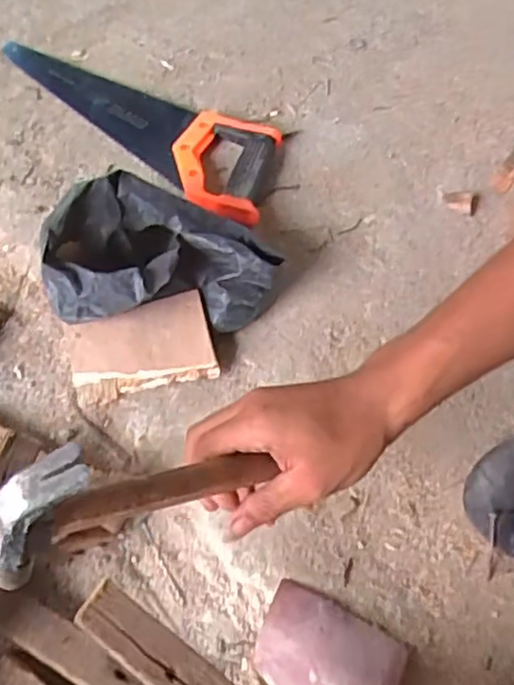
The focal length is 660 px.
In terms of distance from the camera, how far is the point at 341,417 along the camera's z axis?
402mm

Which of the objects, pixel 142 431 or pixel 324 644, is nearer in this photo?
pixel 324 644

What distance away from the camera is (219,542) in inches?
21.17

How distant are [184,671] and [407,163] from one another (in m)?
0.55

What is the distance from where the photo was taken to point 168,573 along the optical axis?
1.774ft

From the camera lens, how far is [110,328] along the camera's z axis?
0.61 metres

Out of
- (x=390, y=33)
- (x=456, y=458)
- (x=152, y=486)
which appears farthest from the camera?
(x=390, y=33)

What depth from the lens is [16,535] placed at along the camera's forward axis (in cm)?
32.4

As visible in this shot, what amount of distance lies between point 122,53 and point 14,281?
0.36m

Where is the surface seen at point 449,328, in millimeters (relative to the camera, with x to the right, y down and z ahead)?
(113, -9, 404)

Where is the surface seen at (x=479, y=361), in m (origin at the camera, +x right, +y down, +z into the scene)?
(0.132, 0.010, 0.411)

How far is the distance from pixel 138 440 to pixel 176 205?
0.21 m

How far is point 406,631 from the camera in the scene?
510mm

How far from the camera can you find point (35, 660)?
1.613 feet

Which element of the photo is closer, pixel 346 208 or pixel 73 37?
pixel 346 208

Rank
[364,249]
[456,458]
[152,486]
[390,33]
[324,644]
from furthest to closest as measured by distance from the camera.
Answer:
[390,33] > [364,249] > [456,458] > [324,644] > [152,486]

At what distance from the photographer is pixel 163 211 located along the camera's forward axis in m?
0.59

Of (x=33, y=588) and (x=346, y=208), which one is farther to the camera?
(x=346, y=208)

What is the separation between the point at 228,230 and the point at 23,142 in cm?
31.6

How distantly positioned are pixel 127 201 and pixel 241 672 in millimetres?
395

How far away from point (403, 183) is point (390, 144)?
2.18 inches

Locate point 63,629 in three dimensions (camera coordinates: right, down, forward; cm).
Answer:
(-14.6, 21.6, 50.4)

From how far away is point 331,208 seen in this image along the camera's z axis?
2.286 ft
